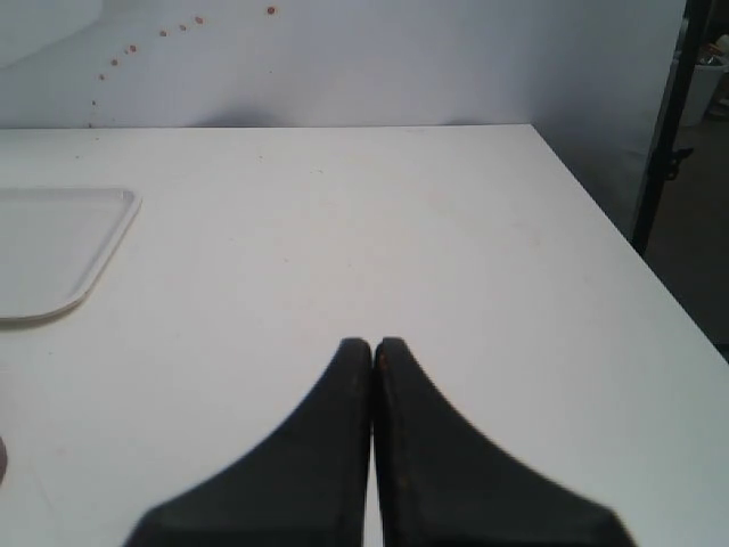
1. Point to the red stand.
not in the image
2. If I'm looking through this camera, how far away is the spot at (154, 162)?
61.6 centimetres
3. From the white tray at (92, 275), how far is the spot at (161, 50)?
34.0 centimetres
